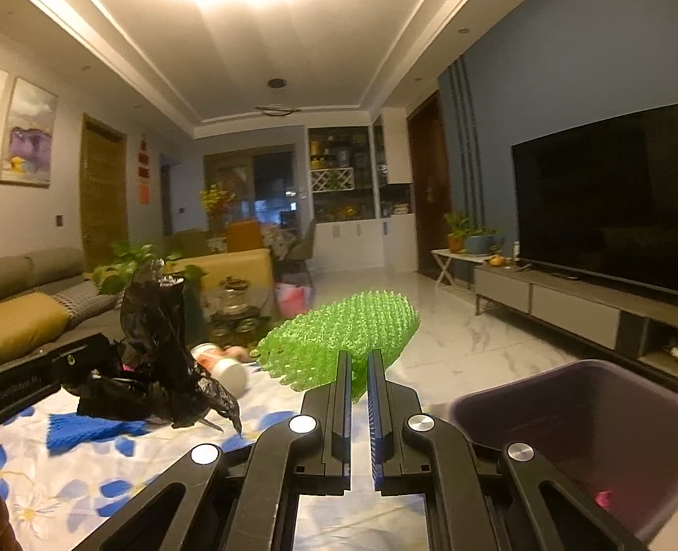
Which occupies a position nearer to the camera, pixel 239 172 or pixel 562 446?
pixel 562 446

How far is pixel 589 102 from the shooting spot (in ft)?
4.098

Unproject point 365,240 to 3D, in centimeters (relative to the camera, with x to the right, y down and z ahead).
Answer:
(43.1, -55.6, 514.8)

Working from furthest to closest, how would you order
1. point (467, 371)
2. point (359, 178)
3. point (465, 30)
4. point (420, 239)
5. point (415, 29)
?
point (359, 178)
point (420, 239)
point (415, 29)
point (465, 30)
point (467, 371)

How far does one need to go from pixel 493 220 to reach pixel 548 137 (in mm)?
1118

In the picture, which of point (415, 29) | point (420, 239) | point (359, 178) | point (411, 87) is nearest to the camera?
point (415, 29)

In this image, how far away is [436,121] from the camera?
11.326 feet

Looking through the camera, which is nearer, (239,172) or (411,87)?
(411,87)

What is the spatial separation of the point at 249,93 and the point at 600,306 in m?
4.382

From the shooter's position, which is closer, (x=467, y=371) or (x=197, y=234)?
(x=467, y=371)

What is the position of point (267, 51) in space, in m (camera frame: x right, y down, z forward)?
(-0.783, -2.348, 2.713)

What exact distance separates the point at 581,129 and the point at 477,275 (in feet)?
4.321

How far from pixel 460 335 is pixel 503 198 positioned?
1.261m

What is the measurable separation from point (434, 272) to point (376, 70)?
268.1 centimetres

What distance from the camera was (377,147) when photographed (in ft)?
15.826

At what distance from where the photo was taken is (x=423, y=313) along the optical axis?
2550mm

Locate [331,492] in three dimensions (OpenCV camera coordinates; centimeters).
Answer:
(-0.3, 5.5, 6.8)

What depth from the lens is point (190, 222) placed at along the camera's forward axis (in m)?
4.871

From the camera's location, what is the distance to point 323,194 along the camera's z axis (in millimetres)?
5055

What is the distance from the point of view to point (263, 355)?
0.467ft

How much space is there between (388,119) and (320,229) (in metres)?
2.026

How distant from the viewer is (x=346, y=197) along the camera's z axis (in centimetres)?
507.9

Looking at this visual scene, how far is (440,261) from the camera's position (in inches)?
132.22
